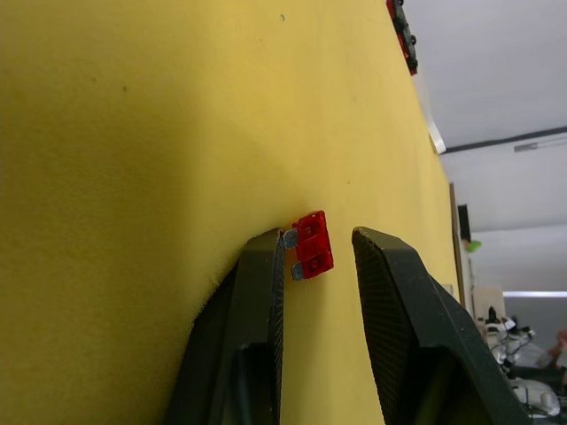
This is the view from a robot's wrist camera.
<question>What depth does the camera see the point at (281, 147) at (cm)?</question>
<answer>about 10.8 cm</answer>
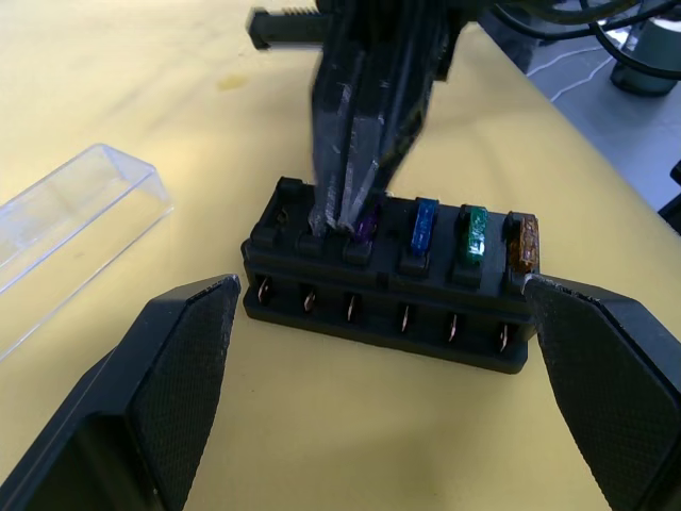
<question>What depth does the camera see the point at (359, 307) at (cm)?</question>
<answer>about 14.1 cm</answer>
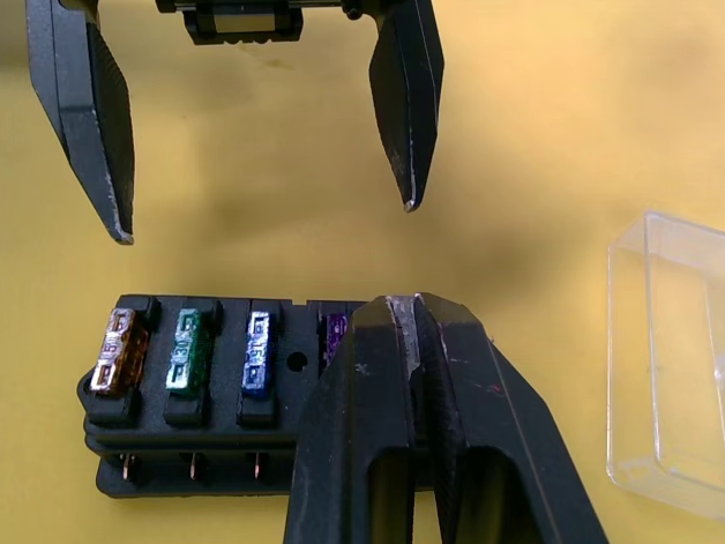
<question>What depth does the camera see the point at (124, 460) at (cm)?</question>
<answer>about 11.0 cm</answer>
